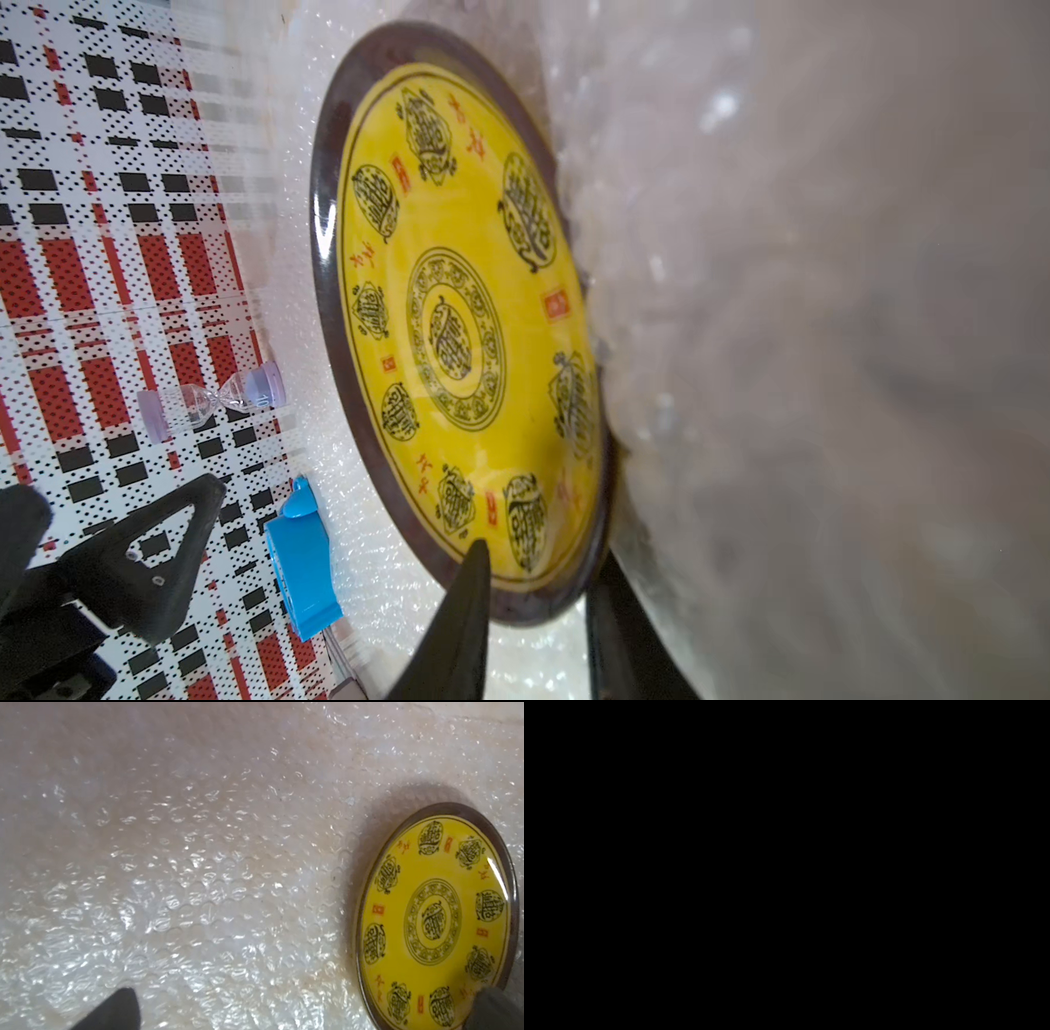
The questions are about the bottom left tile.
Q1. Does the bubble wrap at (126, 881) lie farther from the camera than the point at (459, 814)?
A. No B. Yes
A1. A

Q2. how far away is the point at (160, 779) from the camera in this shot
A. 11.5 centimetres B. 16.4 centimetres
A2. B

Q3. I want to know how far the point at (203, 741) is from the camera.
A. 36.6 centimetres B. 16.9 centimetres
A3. B

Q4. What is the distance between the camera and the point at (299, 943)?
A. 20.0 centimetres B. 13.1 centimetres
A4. A

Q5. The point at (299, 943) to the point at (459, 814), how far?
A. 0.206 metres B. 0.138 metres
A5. B

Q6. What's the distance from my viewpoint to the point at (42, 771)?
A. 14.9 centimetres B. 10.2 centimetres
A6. A

